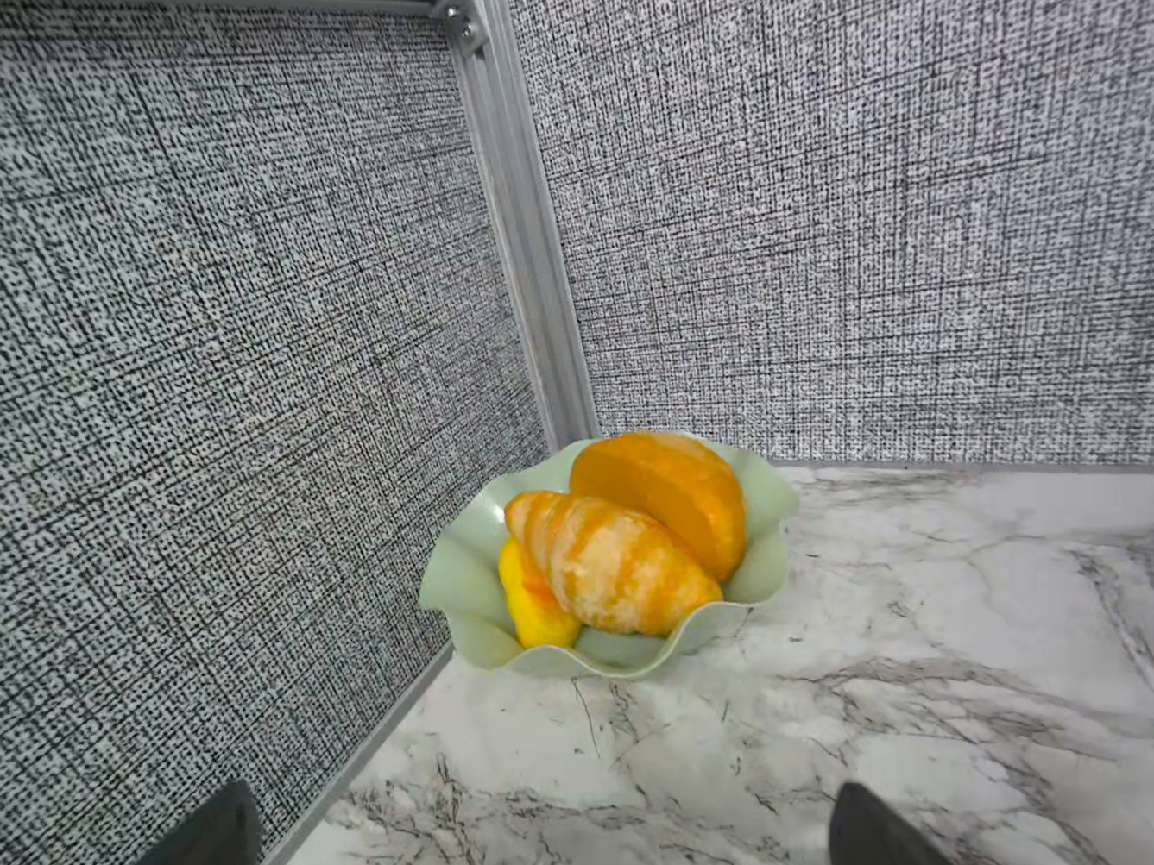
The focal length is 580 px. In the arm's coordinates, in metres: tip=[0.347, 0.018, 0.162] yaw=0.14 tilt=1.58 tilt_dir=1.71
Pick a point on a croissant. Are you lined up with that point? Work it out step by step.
Croissant: at (607, 564)
Where the gripper would land if lowered vertically: below the picture
Offset right in the picture ≈ 0.022 m
Offset up in the picture ≈ 0.184 m
Picture right, in the arm's axes = (cos(yaw), sin(yaw)) = (cos(0.14), sin(0.14)) = (0.990, 0.140)
Picture up, in the arm's axes = (-sin(yaw), cos(yaw)) = (-0.140, 0.990)
Move = offset right × picture right + offset up × picture up = 0.022 × (0.990, 0.140) + 0.184 × (-0.140, 0.990) = (-0.004, 0.185) m
Goal = tip + move = (0.347, 0.018) + (-0.004, 0.185) = (0.343, 0.203) m
Distance to move = √((-0.004)² + 0.185²) = 0.185 m
Lined up (within 0.02 m)? 0.185 ≥ 0.02, so no
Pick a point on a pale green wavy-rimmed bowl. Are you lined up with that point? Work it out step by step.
Pale green wavy-rimmed bowl: at (454, 573)
Where the gripper would land if lowered vertically: below the picture
Offset right in the picture ≈ -0.067 m
Offset up in the picture ≈ 0.219 m
Picture right, in the arm's axes = (cos(yaw), sin(yaw)) = (cos(0.14), sin(0.14)) = (0.990, 0.140)
Picture up, in the arm's axes = (-sin(yaw), cos(yaw)) = (-0.140, 0.990)
Move = offset right × picture right + offset up × picture up = -0.067 × (0.990, 0.140) + 0.219 × (-0.140, 0.990) = (-0.097, 0.207) m
Goal = tip + move = (0.347, 0.018) + (-0.097, 0.207) = (0.250, 0.225) m
Distance to move = √((-0.097)² + 0.207²) = 0.229 m
Lined up (within 0.02 m)? 0.229 ≥ 0.02, so no
